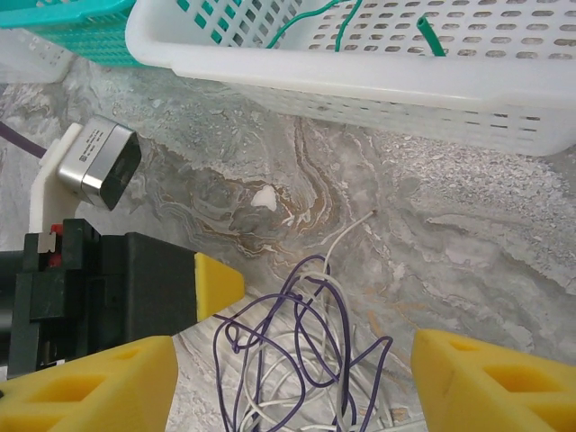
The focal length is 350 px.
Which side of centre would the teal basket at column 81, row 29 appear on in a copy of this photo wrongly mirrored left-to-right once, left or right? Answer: right
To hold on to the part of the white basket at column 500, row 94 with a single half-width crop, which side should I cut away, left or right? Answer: left
